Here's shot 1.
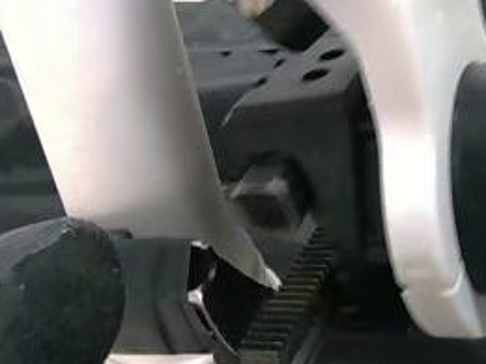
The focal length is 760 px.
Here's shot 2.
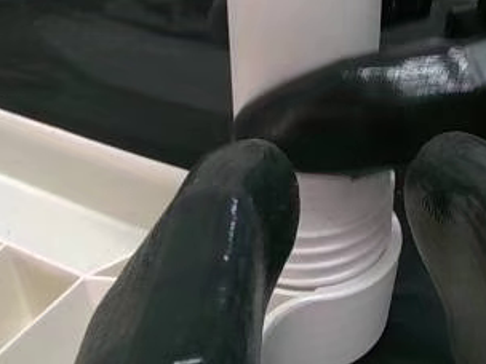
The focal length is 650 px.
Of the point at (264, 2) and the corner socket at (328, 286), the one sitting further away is the corner socket at (328, 286).
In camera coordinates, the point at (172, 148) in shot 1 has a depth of 15 cm.
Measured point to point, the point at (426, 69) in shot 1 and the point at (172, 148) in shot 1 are 5 cm apart.
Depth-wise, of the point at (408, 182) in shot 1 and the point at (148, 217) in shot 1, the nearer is the point at (408, 182) in shot 1.
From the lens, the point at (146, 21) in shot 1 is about 14 cm away.
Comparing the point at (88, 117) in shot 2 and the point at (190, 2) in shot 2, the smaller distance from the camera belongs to the point at (88, 117) in shot 2.
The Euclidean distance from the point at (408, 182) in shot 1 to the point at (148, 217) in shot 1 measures 5 cm.
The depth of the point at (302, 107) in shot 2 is 14 cm.
